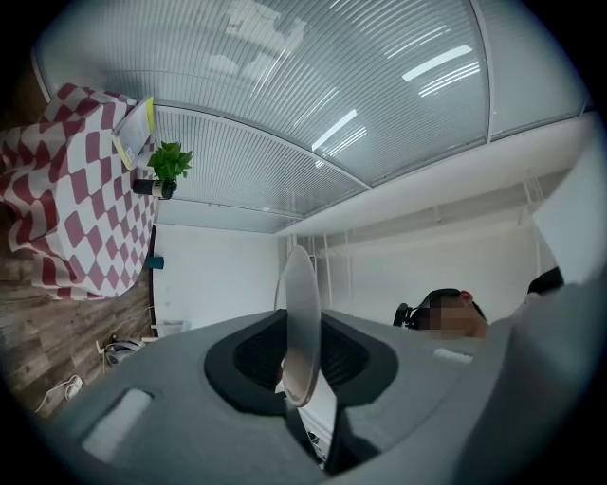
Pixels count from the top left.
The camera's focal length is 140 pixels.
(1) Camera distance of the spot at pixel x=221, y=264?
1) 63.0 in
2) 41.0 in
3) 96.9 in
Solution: 3
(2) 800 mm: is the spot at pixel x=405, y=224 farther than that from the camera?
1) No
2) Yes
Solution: 2
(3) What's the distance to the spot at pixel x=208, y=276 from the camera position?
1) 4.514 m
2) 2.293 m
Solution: 2
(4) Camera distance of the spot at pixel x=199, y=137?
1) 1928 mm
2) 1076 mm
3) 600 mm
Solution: 3
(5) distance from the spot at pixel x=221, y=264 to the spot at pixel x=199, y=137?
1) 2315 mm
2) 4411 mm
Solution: 1
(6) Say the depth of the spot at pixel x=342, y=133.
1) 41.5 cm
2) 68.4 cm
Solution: 2
